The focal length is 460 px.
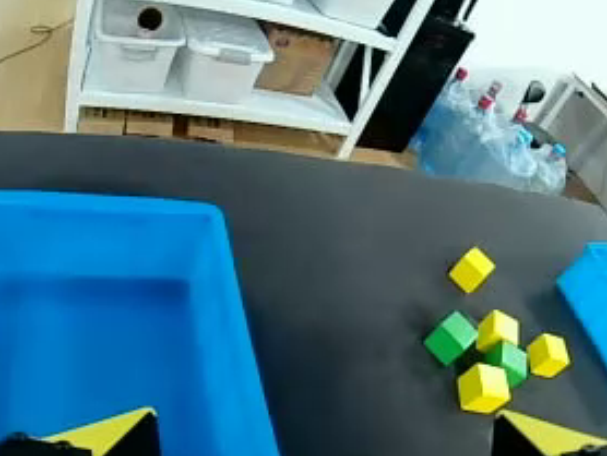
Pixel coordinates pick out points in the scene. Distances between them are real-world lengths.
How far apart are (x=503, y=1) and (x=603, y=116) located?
44.77 inches

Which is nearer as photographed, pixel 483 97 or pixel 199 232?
pixel 199 232

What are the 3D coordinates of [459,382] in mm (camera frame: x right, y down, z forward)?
(129, 128, 351)

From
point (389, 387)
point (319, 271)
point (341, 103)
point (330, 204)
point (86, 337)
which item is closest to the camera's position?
point (86, 337)

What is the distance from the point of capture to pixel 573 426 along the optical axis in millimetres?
366

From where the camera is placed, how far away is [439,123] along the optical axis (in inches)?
78.27

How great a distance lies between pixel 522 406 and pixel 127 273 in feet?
1.158

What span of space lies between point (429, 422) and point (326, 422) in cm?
8.7

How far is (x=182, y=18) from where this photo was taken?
4.808 feet

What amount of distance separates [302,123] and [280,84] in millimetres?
187

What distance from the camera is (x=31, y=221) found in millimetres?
249

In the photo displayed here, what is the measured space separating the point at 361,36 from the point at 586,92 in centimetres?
176.9

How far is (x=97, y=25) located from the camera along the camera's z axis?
1.266 m

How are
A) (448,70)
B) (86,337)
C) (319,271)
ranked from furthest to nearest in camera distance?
(448,70), (319,271), (86,337)

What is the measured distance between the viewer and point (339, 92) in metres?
2.047

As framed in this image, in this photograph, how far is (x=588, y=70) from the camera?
248.8 cm

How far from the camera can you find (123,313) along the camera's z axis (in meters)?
0.289

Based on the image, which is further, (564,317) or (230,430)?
(564,317)

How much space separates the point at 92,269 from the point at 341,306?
0.197 m

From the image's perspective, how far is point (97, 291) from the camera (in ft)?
0.954

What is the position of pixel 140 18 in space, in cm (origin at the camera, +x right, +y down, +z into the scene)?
(-49.2, -63.3, 122.2)

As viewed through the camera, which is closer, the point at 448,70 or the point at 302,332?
the point at 302,332

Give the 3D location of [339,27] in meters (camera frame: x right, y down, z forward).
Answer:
(0.118, -0.692, 1.473)
